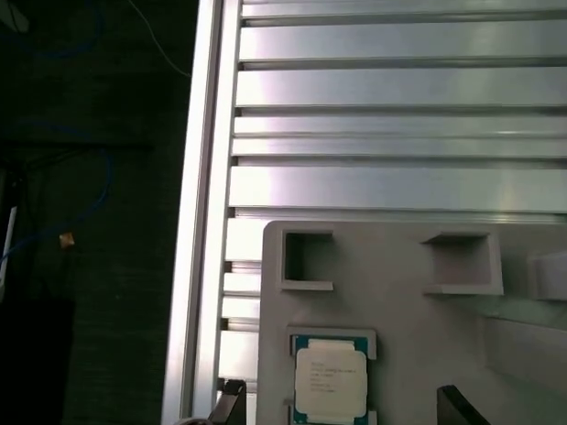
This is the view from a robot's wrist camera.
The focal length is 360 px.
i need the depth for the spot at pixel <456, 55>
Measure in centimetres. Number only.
27.4
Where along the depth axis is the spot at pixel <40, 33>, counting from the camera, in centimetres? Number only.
132.7
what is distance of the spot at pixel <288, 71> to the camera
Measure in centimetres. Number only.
28.4
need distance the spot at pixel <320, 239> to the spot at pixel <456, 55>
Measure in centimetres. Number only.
17.7
